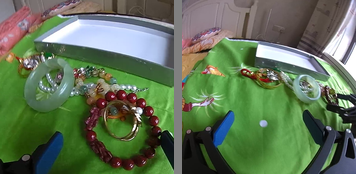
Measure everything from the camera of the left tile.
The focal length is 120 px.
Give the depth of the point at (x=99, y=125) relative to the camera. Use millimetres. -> 125 mm.
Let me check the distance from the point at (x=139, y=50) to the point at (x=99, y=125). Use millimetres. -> 158 mm.
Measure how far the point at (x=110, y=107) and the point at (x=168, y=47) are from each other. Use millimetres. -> 192 mm.
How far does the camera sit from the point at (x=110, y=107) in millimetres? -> 125 mm.
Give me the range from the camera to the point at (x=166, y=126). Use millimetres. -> 105 mm.
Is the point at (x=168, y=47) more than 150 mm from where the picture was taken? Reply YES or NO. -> YES.
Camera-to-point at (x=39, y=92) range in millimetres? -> 178 mm.
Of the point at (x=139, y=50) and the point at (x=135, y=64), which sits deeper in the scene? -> The point at (x=139, y=50).
